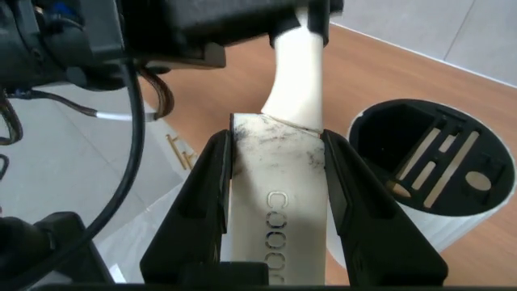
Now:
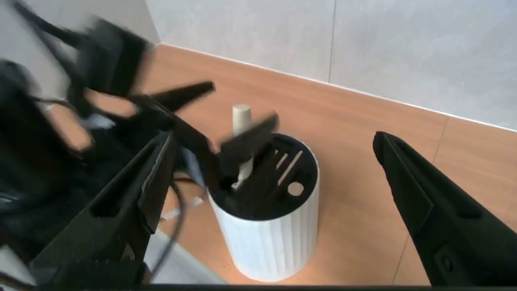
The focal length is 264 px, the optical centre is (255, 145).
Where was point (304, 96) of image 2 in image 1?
[412, 69]
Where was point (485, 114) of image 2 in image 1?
out of view
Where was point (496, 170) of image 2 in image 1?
out of view
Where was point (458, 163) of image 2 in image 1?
out of view
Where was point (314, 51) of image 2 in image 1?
[441, 14]
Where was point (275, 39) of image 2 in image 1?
out of view
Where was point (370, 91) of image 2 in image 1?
[506, 74]
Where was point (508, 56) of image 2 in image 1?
out of view
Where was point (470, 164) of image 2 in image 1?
out of view
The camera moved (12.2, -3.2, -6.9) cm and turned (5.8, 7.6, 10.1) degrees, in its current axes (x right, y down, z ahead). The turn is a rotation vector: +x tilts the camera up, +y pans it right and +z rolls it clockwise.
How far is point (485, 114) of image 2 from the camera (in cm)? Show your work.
Same point in image 1: out of view, so can't triangulate
Depth ≈ 58.4 cm
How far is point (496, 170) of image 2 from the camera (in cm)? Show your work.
Same point in image 1: out of view, so can't triangulate
Depth ≈ 51.5 cm
